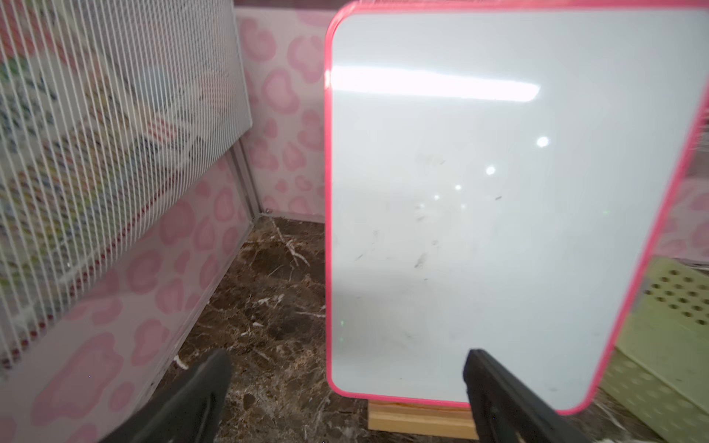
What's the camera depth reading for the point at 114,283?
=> 31.7 centimeters
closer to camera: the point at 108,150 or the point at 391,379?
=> the point at 108,150
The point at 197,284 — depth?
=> 45.3 centimeters
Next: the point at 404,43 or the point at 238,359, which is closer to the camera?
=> the point at 404,43
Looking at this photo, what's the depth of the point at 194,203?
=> 42.6 centimeters
